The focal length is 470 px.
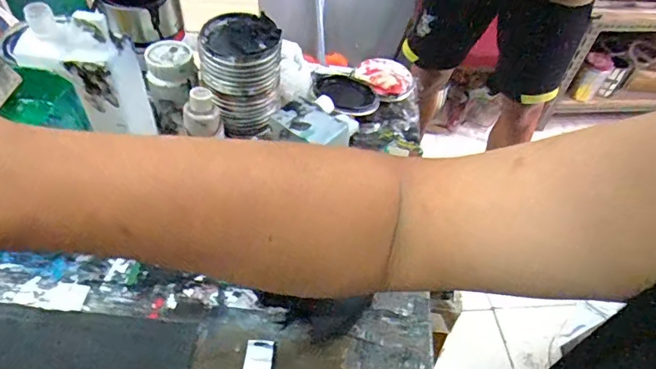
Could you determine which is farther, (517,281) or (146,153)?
(517,281)

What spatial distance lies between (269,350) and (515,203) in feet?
1.09

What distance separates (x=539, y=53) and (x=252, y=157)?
133.8cm

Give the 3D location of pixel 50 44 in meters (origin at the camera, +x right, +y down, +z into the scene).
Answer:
(-0.263, -0.132, 0.461)

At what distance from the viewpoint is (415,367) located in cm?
49.5

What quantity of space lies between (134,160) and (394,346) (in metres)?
0.39

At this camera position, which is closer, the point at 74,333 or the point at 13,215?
the point at 13,215

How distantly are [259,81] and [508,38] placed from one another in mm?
915

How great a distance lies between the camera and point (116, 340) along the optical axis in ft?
1.61

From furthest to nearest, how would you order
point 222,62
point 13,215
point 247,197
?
point 222,62
point 247,197
point 13,215

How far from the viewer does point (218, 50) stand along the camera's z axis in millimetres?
592

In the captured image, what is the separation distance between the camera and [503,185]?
0.27 meters

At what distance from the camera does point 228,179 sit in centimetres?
23.5

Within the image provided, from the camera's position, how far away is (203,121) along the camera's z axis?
0.61 metres

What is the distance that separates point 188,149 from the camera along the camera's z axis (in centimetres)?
23.4

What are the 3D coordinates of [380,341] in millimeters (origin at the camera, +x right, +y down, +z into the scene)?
(58, 172, 512)

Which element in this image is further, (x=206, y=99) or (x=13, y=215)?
(x=206, y=99)

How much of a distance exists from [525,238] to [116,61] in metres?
0.42

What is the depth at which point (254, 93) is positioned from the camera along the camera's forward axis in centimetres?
63.5

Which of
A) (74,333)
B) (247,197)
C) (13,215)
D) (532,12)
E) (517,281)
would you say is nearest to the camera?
(13,215)

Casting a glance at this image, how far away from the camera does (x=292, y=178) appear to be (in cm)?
25.7

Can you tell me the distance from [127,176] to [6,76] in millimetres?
102

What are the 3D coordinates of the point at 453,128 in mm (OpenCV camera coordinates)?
(552, -244, 2078)
